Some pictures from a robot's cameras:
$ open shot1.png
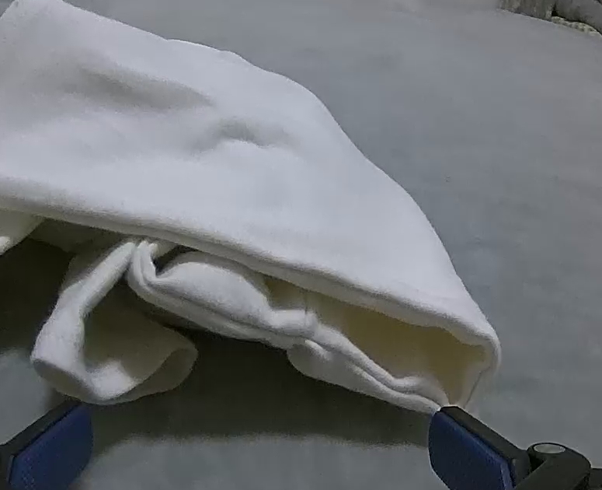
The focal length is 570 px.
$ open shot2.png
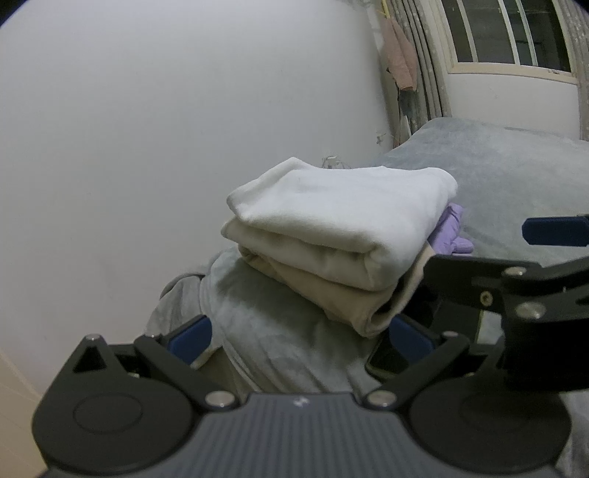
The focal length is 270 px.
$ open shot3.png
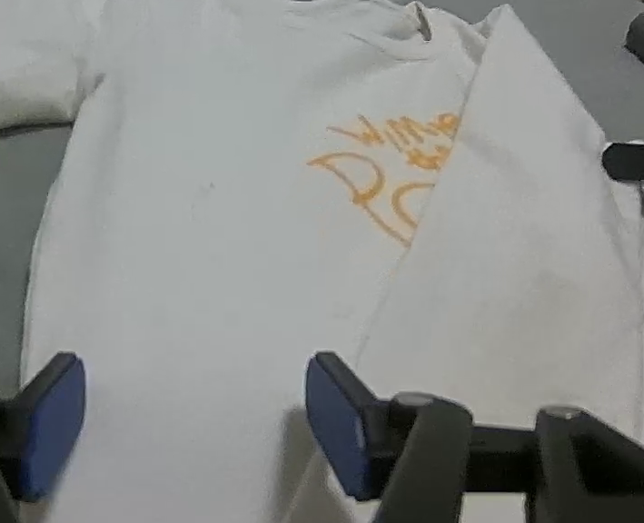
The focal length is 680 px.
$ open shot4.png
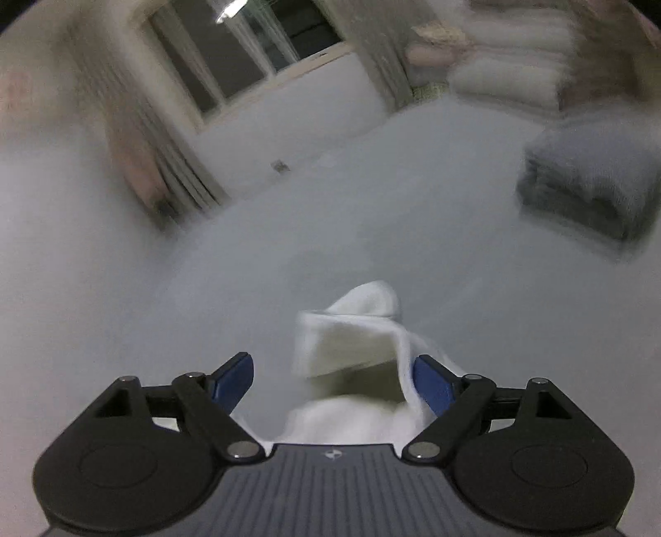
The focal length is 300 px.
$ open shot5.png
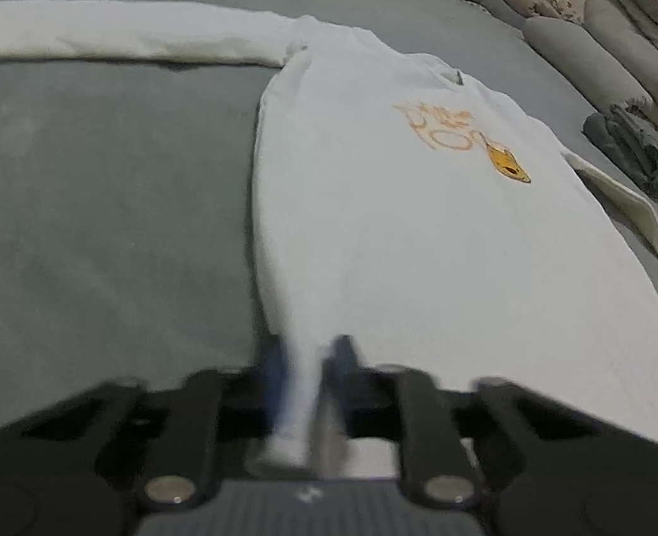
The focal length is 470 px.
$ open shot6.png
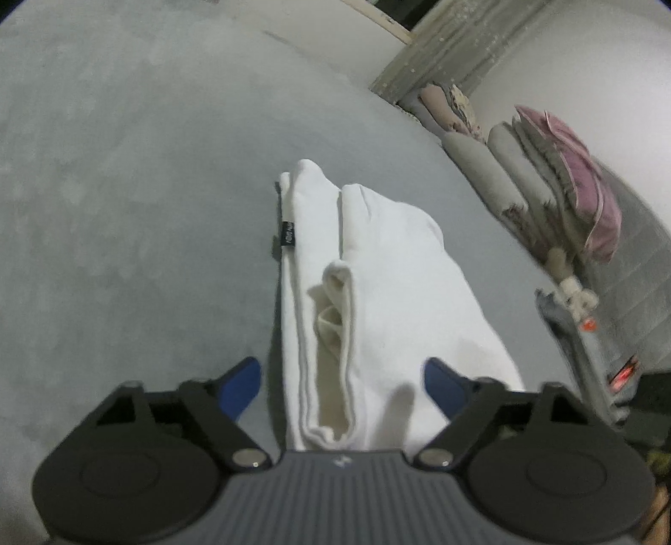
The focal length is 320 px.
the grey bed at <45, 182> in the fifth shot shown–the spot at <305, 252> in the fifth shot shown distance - 119 millimeters
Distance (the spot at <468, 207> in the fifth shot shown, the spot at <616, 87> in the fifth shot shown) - 1043 millimeters
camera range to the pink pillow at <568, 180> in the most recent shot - 875 millimeters
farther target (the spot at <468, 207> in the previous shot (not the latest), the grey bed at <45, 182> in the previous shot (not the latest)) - the spot at <468, 207> in the previous shot (not the latest)
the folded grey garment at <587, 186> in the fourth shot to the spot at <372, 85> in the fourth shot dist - 2188 millimeters
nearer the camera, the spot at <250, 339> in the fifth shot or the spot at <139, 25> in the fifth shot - the spot at <250, 339> in the fifth shot
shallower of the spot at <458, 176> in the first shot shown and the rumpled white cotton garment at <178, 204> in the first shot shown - the rumpled white cotton garment at <178, 204> in the first shot shown
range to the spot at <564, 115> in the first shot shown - 630 millimeters
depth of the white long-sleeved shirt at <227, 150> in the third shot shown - 264 millimeters
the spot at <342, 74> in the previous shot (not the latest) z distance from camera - 368 millimeters
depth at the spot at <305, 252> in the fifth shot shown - 205 millimeters
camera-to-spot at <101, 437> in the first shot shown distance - 185 millimeters
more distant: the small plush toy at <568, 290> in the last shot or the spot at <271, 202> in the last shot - the small plush toy at <568, 290> in the last shot
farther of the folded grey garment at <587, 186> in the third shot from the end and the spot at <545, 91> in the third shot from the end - the spot at <545, 91> in the third shot from the end
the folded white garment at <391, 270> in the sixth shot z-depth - 195 millimeters
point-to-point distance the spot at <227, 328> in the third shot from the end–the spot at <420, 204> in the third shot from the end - 352 millimeters
